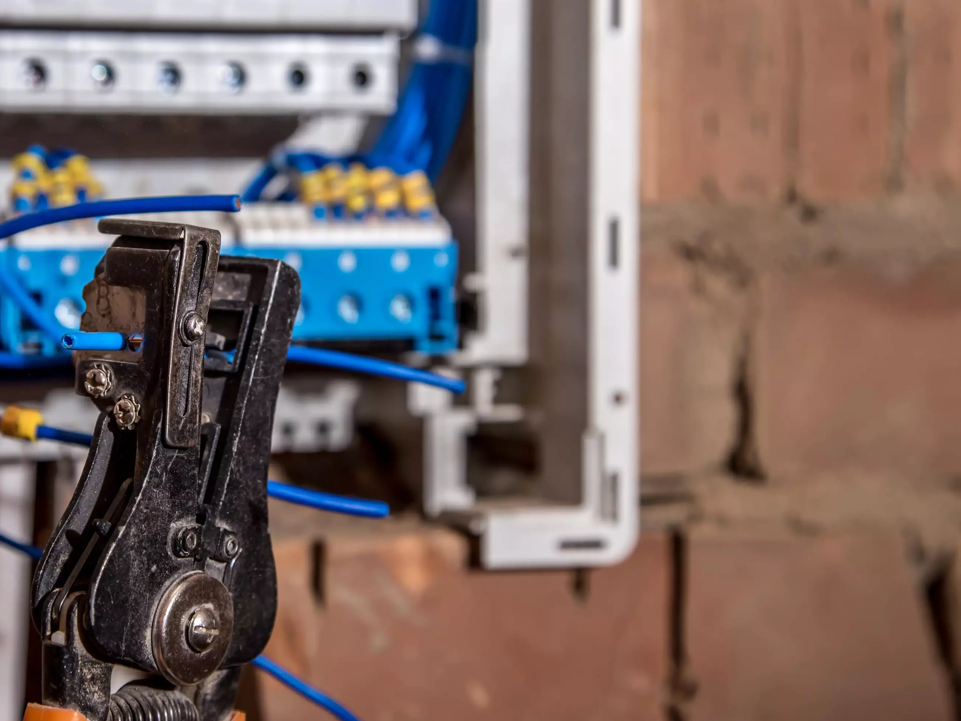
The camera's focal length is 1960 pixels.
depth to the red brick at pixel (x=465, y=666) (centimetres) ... 58
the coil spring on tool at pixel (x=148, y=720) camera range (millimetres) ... 401
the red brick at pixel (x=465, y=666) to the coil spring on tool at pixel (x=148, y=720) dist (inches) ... 8
